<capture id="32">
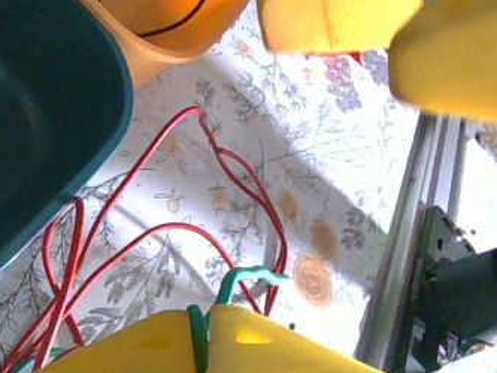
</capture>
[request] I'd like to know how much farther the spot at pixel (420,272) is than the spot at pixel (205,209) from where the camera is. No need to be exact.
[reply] 126 millimeters.
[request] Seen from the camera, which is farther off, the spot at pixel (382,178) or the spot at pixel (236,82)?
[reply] The spot at pixel (382,178).
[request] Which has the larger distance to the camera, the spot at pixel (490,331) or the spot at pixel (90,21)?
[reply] The spot at pixel (490,331).
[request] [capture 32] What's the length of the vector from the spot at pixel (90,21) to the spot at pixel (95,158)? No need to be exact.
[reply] 72 millimeters.
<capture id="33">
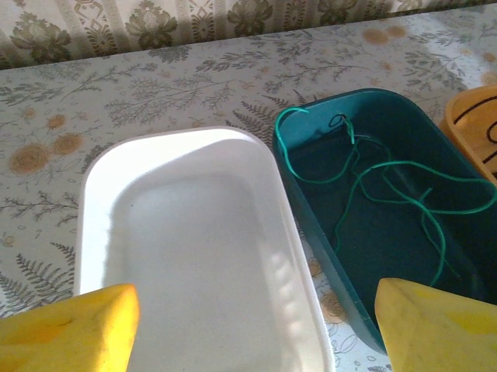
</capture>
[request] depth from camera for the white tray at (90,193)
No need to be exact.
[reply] 244 millimeters.
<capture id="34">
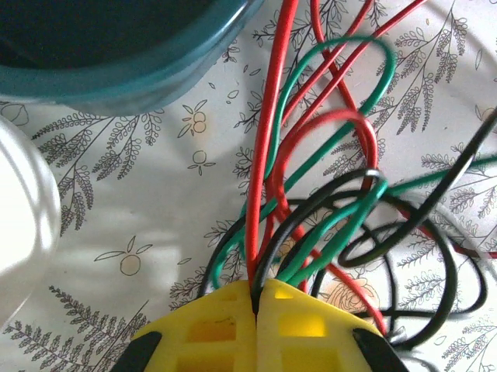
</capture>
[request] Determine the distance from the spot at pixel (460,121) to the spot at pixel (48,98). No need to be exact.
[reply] 170 millimeters.
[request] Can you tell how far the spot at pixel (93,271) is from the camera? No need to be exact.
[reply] 119 millimeters.
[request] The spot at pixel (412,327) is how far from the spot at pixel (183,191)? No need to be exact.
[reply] 125 millimeters.
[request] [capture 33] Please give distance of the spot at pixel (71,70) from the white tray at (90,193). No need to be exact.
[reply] 247 millimeters.
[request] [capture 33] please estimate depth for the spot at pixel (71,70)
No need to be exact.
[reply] 397 millimeters.
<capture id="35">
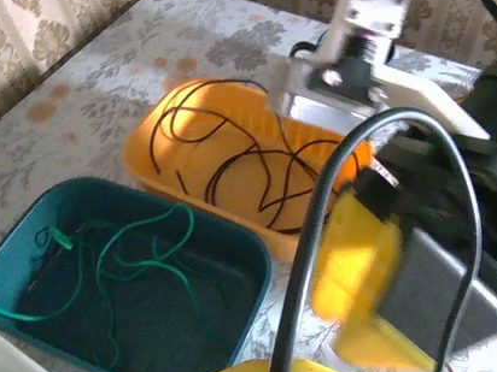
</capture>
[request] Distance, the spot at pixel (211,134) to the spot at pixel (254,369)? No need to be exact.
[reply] 505 millimeters.
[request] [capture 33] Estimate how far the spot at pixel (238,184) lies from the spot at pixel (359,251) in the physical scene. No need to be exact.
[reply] 139 millimeters.
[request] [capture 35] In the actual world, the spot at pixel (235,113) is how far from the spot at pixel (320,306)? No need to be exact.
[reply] 369 millimeters.
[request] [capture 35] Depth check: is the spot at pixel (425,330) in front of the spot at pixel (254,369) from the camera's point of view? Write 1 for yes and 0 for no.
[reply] 0
